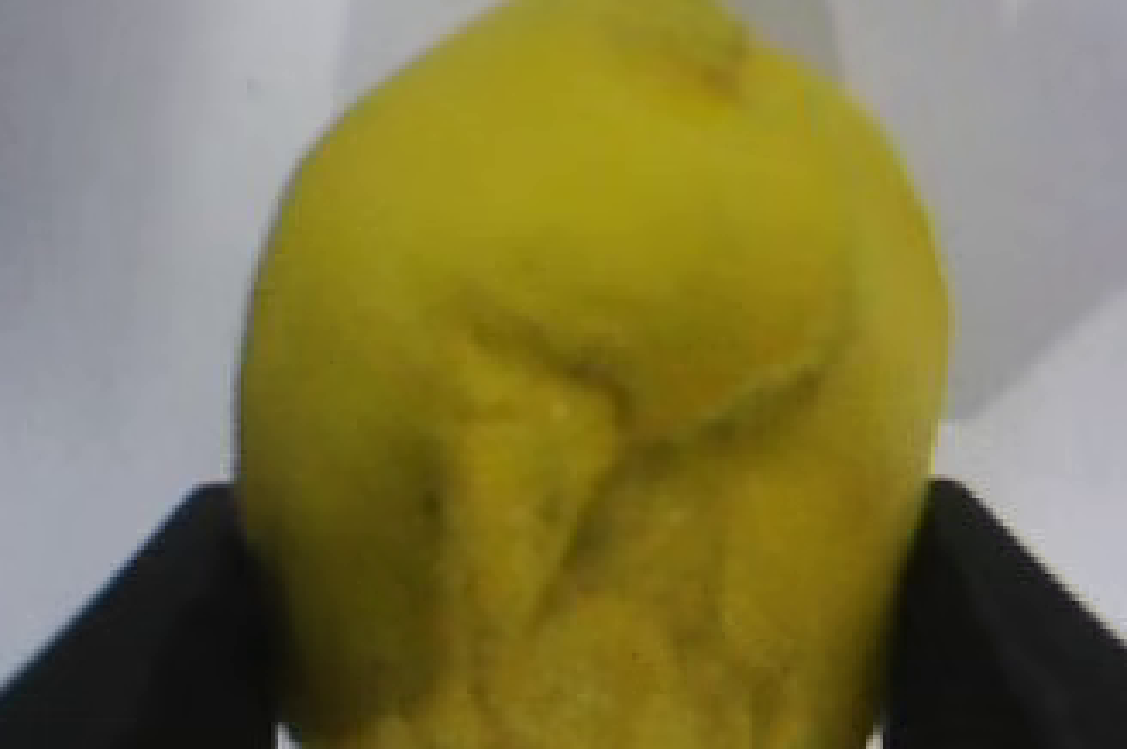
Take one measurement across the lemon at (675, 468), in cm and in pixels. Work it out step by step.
True size ≈ 4.5 cm
Edge pixels: (242, 373), (913, 521)
Size in the image = √((913 - 242)² + (521 - 373)²) = 687 px
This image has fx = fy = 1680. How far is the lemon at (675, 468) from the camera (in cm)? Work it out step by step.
Depth = focal length × true size / size in the image = 1680 × 4.5 / 687 = 11.0 cm
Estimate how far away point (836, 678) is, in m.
0.109
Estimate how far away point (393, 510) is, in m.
0.103
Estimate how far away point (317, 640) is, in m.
0.109
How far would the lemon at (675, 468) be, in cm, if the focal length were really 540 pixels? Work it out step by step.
Depth = focal length × true size / size in the image = 540 × 4.5 / 687 = 3.5 cm
